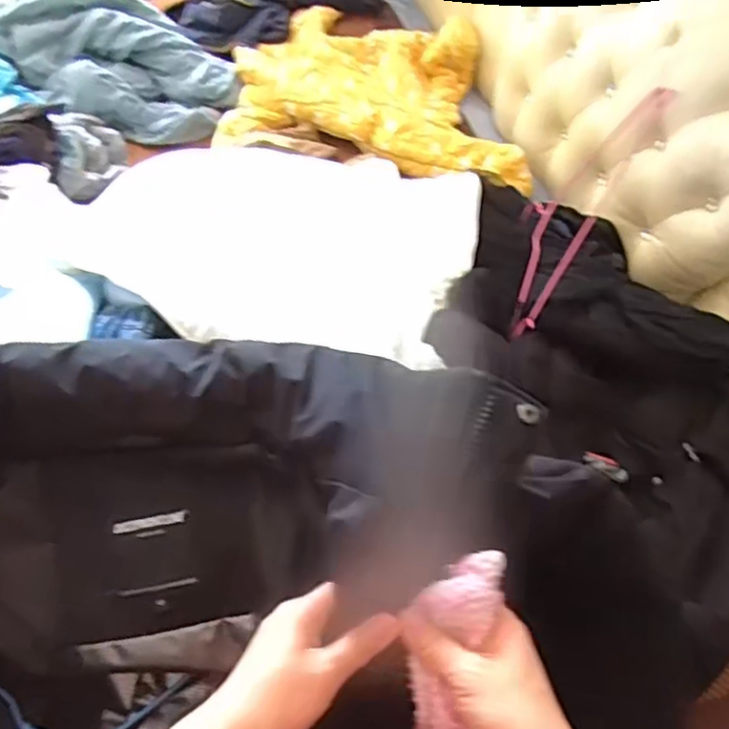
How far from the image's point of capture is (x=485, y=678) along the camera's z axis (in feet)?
1.18

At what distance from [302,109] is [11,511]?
984 millimetres

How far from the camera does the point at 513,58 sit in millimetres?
1229

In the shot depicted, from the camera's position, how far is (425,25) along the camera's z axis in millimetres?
1464

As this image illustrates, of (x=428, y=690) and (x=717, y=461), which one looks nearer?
(x=428, y=690)

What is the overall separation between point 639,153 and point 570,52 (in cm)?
22.5

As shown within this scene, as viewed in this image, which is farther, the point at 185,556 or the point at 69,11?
the point at 69,11

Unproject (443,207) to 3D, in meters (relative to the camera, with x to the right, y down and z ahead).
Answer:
(0.123, -0.245, 1.073)

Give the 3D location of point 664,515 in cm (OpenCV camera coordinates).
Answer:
(38.3, 19.3, 87.1)

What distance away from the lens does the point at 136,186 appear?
3.728 feet

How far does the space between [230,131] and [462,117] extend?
44.5 centimetres

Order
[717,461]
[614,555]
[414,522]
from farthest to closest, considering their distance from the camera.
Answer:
[717,461] > [614,555] > [414,522]

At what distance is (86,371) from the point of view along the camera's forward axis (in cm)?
48.9

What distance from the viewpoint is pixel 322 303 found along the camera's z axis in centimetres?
84.0

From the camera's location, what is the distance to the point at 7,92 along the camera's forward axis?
121.1cm

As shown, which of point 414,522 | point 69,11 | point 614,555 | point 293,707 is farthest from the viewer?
point 69,11

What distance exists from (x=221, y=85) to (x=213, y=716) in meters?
1.22

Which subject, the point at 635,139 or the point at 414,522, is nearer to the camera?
the point at 414,522

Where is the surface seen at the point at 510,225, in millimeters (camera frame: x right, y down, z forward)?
(222, -211, 1042)

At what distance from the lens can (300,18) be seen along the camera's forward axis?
4.647ft

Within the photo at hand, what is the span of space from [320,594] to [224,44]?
4.264ft

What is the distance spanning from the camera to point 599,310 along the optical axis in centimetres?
94.1

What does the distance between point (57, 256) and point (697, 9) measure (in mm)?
854
